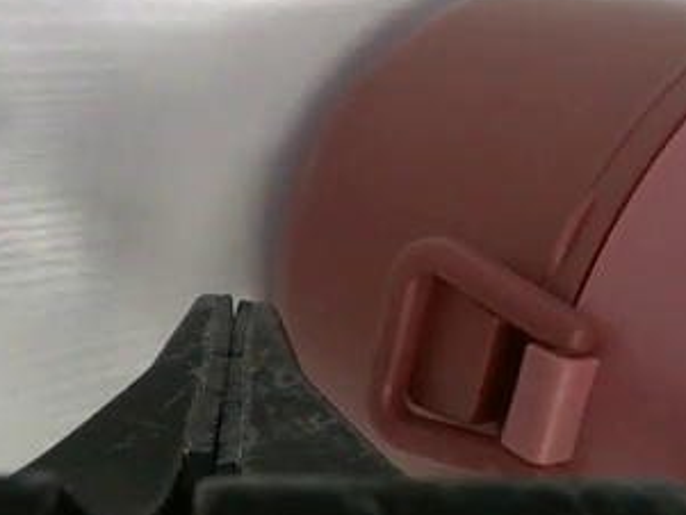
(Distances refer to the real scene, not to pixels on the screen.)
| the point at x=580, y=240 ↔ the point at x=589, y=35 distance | 2.1 inches |
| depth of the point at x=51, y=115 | 7.3 inches |
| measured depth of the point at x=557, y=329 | 6.0 inches |
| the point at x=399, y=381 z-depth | 6.8 inches |
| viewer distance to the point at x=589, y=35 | 7.5 inches |
